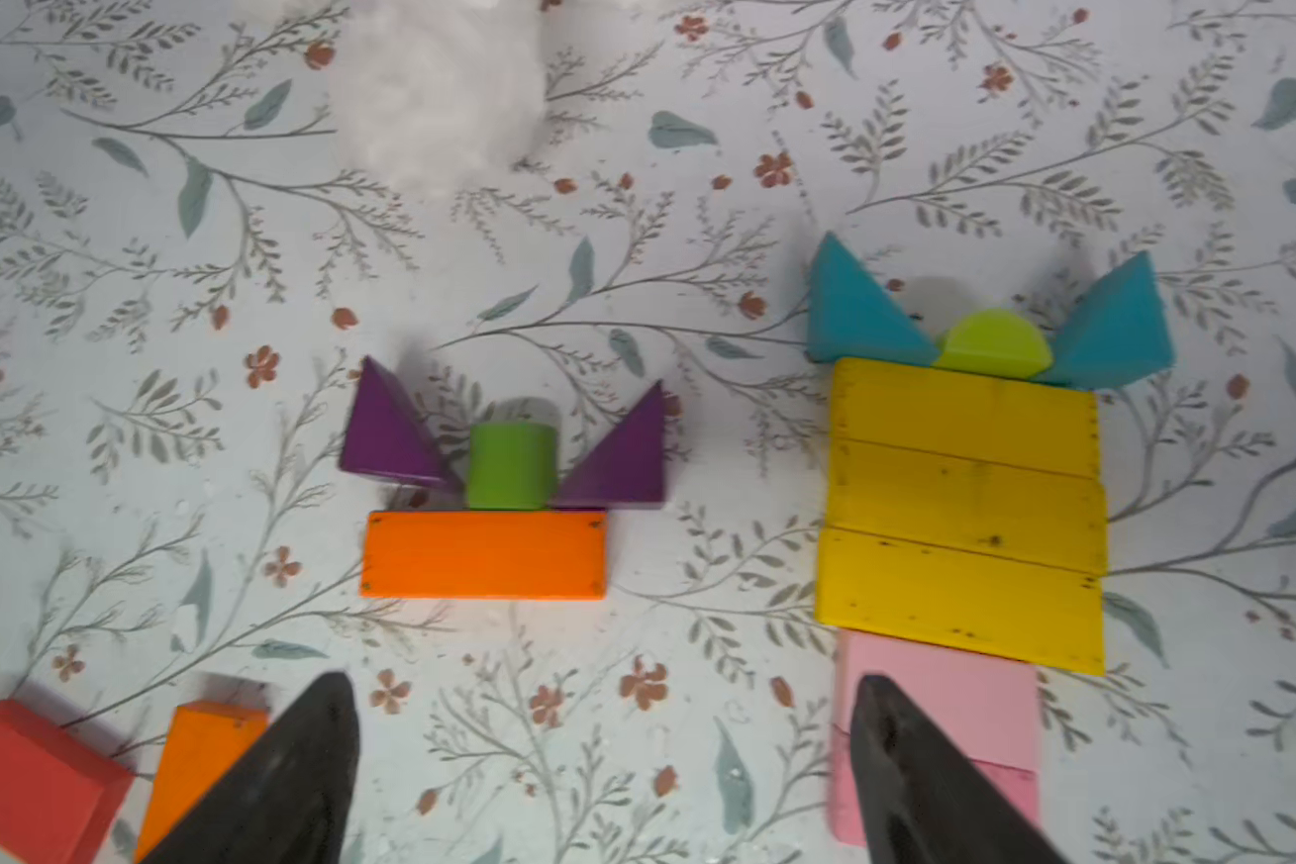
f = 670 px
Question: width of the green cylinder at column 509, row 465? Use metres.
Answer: Around 0.033 m.

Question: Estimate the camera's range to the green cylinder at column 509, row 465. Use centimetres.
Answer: Around 24.9 cm.

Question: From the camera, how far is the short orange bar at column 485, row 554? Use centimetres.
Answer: Around 24.2 cm.

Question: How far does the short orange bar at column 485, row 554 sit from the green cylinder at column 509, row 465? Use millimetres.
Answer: Around 31 mm.

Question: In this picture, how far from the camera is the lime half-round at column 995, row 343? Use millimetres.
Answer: Around 234 mm.

